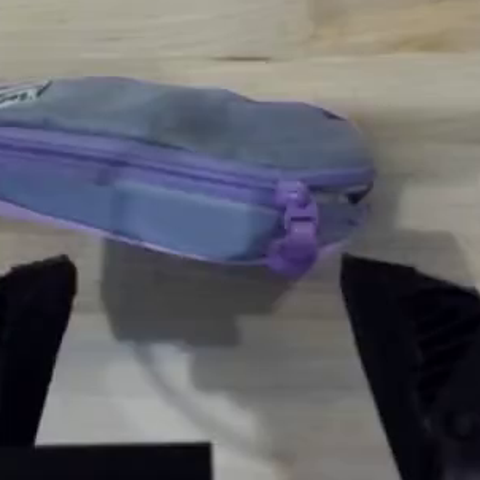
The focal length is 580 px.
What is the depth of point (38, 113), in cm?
22.7
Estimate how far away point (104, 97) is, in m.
0.240
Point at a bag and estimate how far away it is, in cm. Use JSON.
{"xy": [207, 174], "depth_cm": 21.2}
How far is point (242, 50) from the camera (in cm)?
30.4
